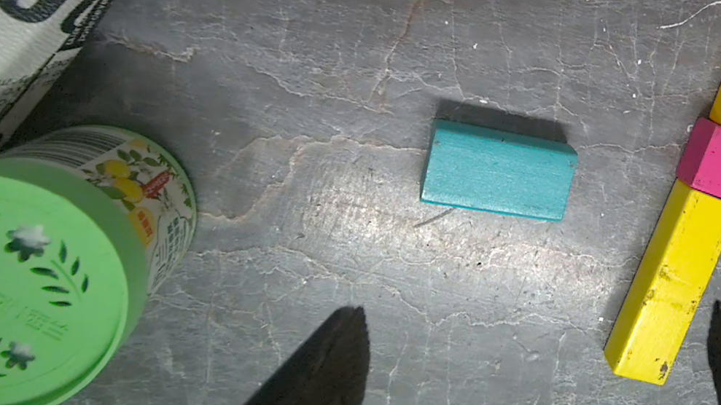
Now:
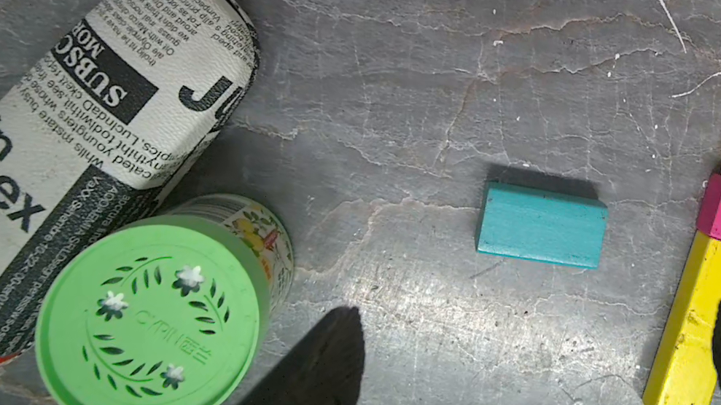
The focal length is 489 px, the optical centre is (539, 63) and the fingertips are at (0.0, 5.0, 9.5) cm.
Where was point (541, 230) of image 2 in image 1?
[498, 179]
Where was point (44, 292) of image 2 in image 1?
out of view
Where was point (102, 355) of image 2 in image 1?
out of view
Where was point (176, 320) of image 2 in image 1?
[15, 289]
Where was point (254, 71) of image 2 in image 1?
out of view
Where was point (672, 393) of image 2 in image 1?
[636, 349]
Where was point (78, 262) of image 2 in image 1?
out of view
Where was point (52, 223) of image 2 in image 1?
out of view
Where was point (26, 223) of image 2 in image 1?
out of view
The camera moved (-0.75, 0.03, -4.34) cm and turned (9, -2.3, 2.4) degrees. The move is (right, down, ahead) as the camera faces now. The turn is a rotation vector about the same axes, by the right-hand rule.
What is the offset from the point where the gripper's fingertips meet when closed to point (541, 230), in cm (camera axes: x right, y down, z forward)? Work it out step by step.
Match in image 1: (498, 179)
Lens distortion: small, but non-square pixels can throw off triangulation
Depth ≈ 23.2 cm
Right of the camera ≈ 0.1 cm
Down from the camera ≈ 7.5 cm
From the fingertips = (right, down, depth) - fingertips = (0.1, 7.5, 23.2) - (0.0, 5.0, 9.5) = (0.1, 2.5, 13.7) cm
If I closed now, would that point be between the fingertips? no
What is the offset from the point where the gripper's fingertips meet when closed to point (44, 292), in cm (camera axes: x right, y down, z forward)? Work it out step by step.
Match in image 1: out of view, so can't triangulate
Depth ≈ 17.4 cm
Right of the camera ≈ -17.7 cm
Down from the camera ≈ 7.7 cm
From the fingertips = (right, down, depth) - fingertips = (-17.7, 7.7, 17.4) - (0.0, 5.0, 9.5) = (-17.7, 2.7, 7.9) cm
If I closed now, would that point be between the fingertips? no
